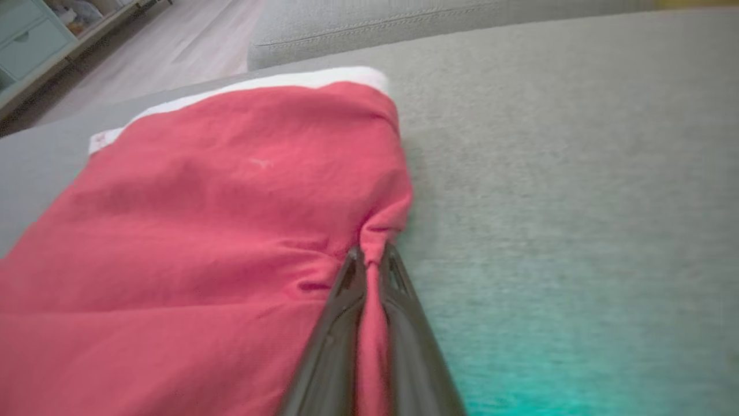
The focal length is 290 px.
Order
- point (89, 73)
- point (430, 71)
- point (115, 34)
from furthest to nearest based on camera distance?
point (115, 34)
point (89, 73)
point (430, 71)

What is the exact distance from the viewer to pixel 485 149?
0.421ft

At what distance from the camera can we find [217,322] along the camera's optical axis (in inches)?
3.16

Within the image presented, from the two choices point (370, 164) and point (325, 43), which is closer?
point (370, 164)

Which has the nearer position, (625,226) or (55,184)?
(625,226)

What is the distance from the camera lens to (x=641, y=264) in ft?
0.294

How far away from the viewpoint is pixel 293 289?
8.7 centimetres

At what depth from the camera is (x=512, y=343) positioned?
8.5 centimetres

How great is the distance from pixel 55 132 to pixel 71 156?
101 millimetres

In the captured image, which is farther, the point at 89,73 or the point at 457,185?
the point at 89,73

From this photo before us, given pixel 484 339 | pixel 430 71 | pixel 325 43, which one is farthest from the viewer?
pixel 325 43

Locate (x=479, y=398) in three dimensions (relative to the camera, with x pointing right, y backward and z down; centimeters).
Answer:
(3.1, -7.9, 4.7)

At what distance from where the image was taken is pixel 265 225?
0.097 m

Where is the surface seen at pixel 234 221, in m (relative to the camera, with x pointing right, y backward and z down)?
(-0.047, -0.098, -0.003)

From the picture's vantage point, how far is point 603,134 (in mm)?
122

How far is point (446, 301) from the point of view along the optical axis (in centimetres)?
9.5

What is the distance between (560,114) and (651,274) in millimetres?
83

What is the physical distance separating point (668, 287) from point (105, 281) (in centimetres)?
17.5

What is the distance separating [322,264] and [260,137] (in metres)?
0.054

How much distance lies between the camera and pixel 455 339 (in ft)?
0.290

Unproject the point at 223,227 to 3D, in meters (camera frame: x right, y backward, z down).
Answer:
(-0.050, -0.097, -0.001)

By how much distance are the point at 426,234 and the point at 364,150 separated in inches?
1.54

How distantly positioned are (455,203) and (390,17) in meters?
0.352
